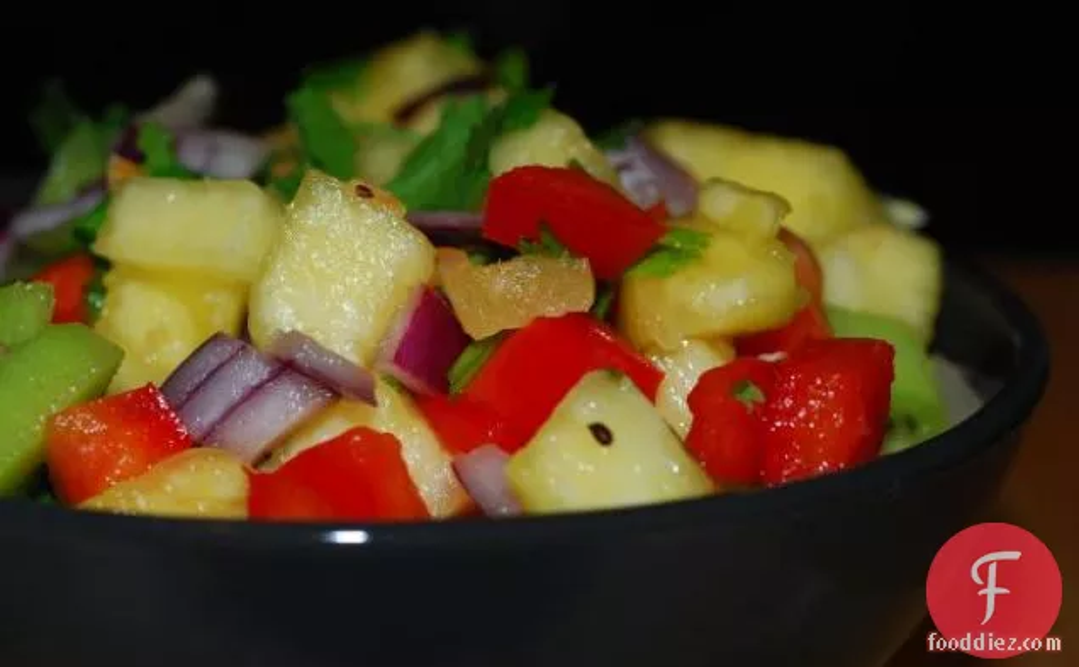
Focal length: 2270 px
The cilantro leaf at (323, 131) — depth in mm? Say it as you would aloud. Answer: Two hundred seventy-eight millimetres.
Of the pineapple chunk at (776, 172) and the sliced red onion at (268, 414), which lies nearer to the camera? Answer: The sliced red onion.
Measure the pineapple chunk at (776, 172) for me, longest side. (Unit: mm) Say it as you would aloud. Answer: Thirty-one millimetres.
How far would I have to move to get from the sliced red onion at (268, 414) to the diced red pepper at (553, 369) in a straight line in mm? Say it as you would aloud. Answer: Twenty-nine millimetres.
